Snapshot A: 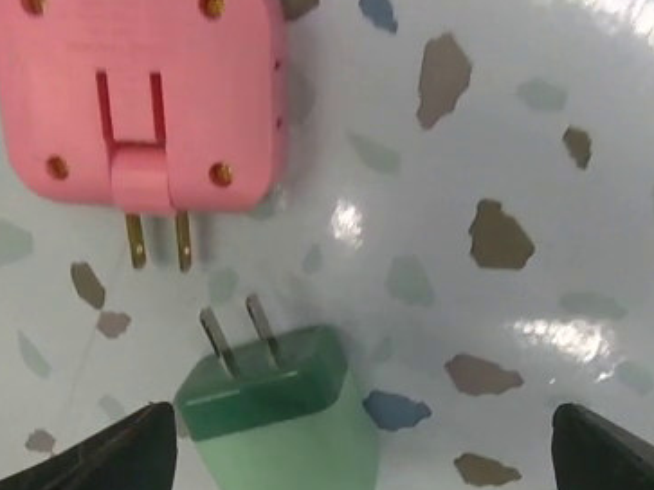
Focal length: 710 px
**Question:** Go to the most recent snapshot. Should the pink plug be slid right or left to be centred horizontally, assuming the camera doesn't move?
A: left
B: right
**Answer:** B

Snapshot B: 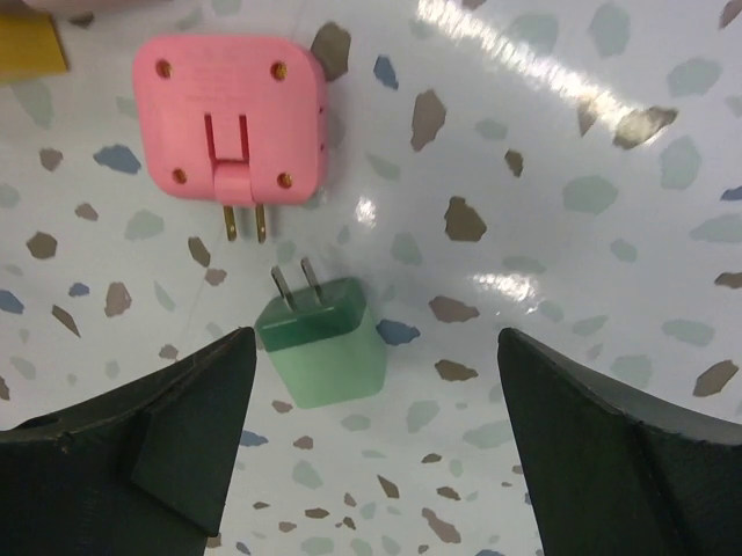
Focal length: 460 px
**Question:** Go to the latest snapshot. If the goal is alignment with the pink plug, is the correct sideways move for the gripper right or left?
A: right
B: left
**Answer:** B

